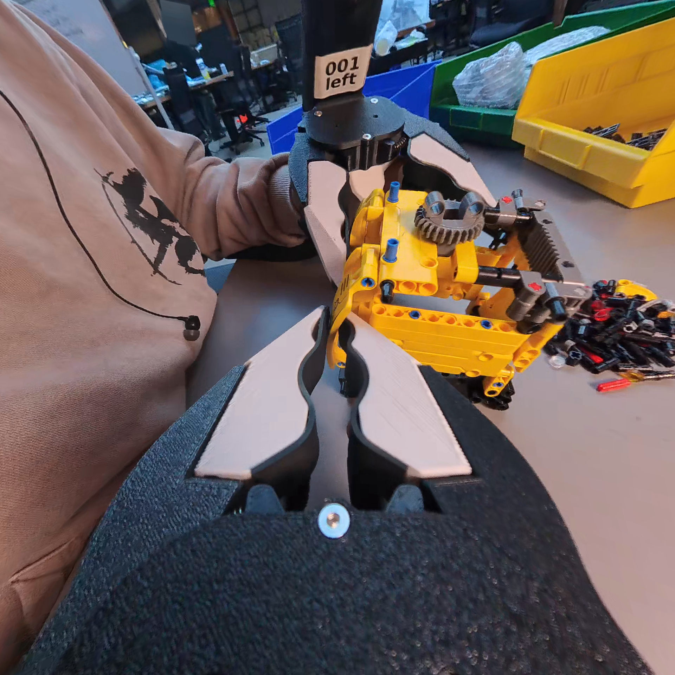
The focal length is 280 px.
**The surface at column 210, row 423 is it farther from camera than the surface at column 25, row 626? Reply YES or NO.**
NO

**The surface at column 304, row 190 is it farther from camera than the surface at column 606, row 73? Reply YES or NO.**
NO

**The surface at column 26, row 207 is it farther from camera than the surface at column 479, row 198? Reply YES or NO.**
YES

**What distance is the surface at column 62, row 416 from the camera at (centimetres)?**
16.2

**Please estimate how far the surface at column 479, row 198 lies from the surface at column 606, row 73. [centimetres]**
44.3

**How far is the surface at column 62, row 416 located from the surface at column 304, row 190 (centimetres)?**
19.5

